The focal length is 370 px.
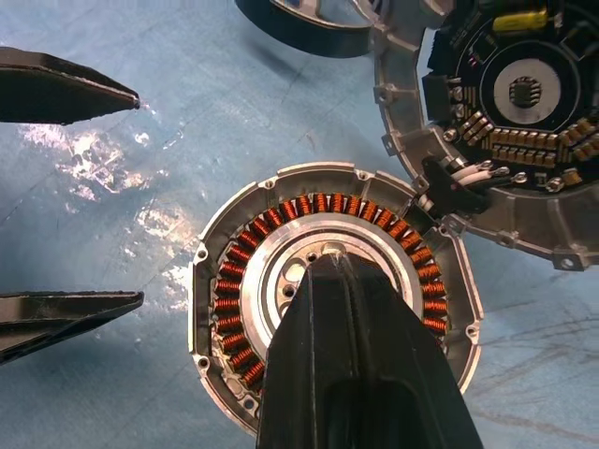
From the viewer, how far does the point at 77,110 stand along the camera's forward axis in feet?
0.435

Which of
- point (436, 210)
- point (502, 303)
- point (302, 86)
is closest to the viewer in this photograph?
point (436, 210)

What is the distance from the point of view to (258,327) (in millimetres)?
120

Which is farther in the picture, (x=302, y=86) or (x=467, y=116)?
(x=302, y=86)

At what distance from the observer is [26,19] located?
0.208m

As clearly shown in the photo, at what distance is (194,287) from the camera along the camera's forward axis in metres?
0.121

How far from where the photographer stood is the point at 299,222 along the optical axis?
135 mm

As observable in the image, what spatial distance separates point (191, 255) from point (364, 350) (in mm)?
111

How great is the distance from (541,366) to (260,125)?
158 millimetres

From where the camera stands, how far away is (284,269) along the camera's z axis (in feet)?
0.417

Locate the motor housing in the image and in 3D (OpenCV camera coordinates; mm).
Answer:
(234, 281), at (-21, 19, 129)

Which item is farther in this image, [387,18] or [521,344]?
[521,344]

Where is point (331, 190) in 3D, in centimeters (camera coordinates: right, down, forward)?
(1.5, -1.4, 14.4)

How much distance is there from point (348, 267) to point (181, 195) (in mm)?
107

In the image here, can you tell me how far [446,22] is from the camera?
3.89 inches

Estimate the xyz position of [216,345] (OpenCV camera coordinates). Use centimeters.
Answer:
(-2.5, 3.9, 12.0)

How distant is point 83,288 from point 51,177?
5.8 cm

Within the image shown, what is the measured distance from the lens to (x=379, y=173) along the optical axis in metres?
0.136
